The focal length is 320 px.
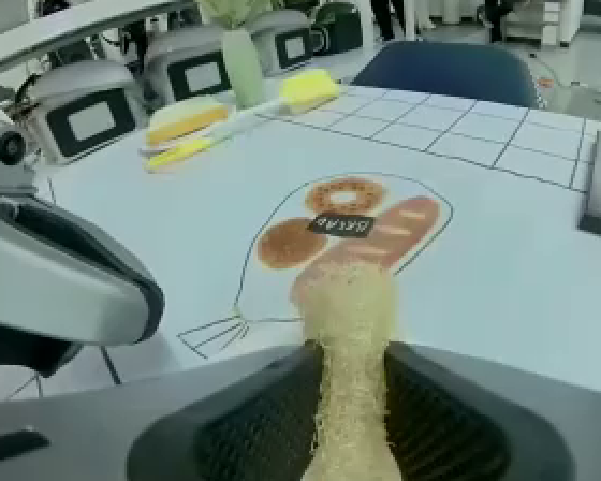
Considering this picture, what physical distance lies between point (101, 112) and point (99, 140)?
84 millimetres

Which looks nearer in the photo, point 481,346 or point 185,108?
point 481,346

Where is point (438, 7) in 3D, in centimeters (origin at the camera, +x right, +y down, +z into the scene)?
(184.1, -319.0, 347.3)

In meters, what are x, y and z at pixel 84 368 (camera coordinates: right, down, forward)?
(-0.137, 0.083, 0.190)

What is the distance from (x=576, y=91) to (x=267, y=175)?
314.9 cm

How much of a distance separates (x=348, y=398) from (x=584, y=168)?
27.6 cm

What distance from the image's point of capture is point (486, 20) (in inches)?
122.88

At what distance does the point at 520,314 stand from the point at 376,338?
9.9cm

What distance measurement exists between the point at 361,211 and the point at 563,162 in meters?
0.192

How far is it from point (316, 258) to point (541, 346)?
0.469ft

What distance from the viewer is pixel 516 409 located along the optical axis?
6.0 cm

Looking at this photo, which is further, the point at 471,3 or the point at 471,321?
the point at 471,3

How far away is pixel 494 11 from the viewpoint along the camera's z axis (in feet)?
9.820

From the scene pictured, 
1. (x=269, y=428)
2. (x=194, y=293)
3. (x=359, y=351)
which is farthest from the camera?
(x=194, y=293)

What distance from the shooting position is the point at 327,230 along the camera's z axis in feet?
0.779

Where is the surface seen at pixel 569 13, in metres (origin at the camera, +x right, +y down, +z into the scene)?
(3.398, -2.828, 2.628)

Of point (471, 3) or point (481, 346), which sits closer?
point (481, 346)

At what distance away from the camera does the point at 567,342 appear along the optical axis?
5.05 inches

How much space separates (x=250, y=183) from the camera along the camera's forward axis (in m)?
0.316

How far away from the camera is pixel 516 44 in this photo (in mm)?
3134

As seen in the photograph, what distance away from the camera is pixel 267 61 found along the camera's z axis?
3.926ft

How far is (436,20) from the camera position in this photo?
360.7cm

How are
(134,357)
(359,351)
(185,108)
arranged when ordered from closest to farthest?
(359,351), (134,357), (185,108)
